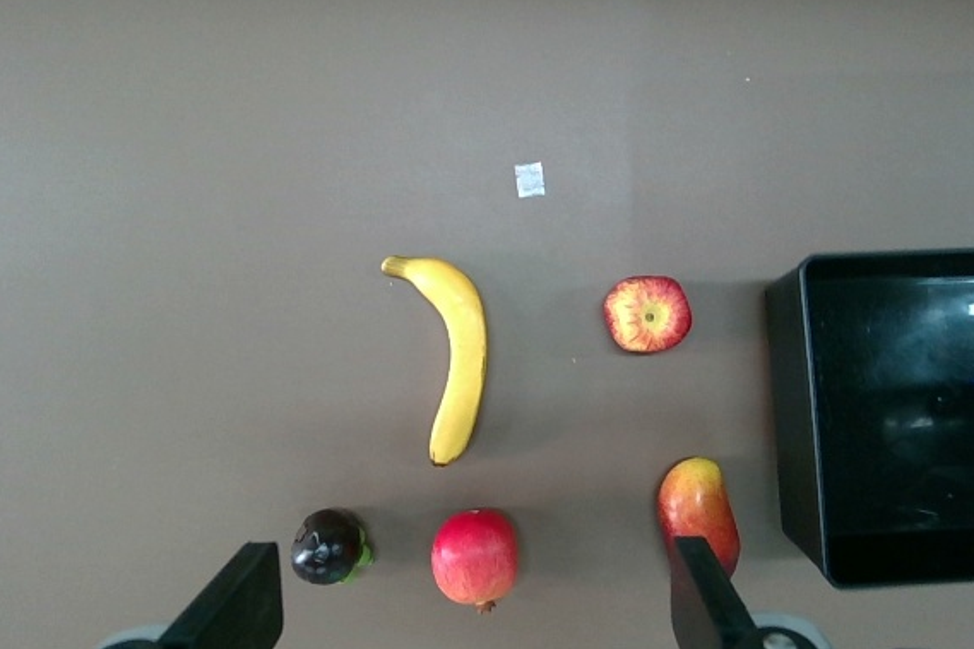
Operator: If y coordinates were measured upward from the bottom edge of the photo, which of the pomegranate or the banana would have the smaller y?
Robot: the pomegranate
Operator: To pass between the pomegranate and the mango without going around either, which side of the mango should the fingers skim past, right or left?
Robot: left
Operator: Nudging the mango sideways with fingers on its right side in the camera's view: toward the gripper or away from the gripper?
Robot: toward the gripper
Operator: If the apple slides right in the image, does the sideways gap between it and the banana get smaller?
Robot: no
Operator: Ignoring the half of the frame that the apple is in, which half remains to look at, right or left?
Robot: left
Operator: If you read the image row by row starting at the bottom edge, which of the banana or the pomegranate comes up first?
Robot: the pomegranate
